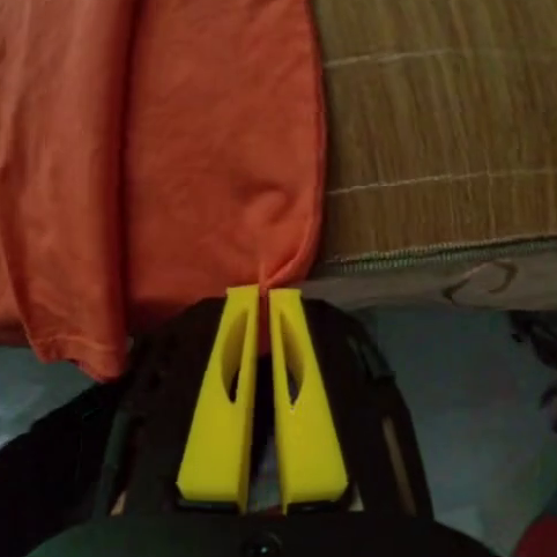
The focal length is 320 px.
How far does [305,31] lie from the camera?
14.1 cm

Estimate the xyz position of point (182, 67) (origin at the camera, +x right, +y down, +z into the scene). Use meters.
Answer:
(-0.053, -0.120, 0.156)

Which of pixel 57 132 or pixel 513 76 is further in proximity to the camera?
pixel 57 132

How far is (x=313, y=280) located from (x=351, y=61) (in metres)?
0.123

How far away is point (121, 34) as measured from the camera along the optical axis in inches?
5.82

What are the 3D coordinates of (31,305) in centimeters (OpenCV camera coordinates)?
(-20.4, 1.9, 21.8)

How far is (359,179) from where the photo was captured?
0.540ft

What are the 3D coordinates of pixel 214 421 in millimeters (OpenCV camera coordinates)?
(-15, 33, 69)

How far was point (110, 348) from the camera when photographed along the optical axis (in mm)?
191

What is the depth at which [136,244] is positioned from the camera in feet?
0.604

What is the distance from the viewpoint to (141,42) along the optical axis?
0.155 meters

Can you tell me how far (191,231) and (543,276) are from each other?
233mm

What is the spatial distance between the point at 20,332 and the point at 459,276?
1.210 ft

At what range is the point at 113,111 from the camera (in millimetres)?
160

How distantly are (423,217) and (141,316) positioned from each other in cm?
18.1

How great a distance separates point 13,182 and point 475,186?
1.030 feet

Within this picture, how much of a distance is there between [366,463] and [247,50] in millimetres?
188

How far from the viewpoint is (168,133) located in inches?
6.58

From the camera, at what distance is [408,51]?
0.141 metres
